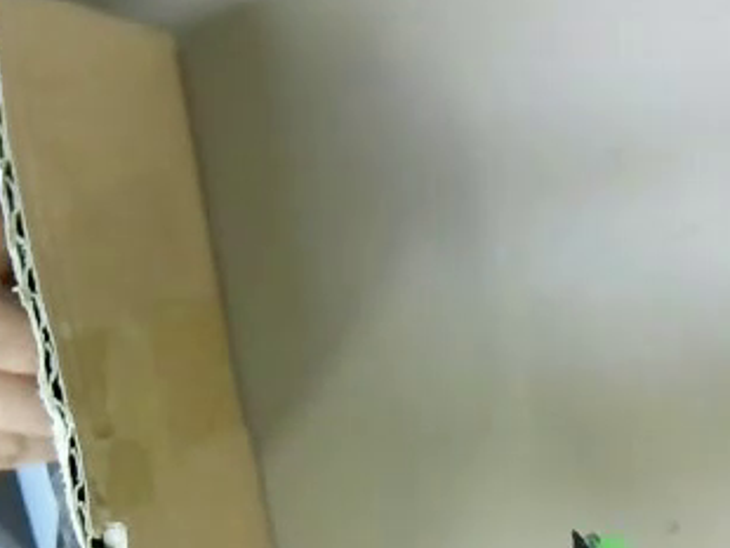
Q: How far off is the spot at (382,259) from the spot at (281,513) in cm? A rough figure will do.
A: 10 cm
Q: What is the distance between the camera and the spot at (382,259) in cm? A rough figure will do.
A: 28 cm.
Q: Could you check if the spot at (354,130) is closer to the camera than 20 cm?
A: No.
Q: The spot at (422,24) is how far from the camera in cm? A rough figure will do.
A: 27 cm, roughly.
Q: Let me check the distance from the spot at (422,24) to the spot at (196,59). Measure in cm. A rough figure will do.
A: Roughly 8 cm.
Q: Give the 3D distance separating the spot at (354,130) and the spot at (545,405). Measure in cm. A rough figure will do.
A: That's roughly 11 cm.
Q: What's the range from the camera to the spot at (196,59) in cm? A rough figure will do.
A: That's 30 cm.
